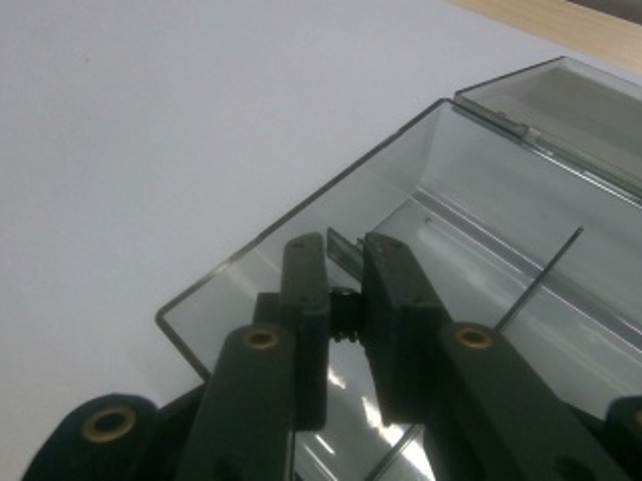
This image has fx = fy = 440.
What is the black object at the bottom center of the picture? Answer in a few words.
a robot gripper
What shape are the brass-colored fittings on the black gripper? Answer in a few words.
round rings
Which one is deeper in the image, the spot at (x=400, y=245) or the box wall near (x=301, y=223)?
The box wall near (x=301, y=223)
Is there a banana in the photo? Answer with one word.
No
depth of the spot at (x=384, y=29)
Roughly 26.5 centimetres
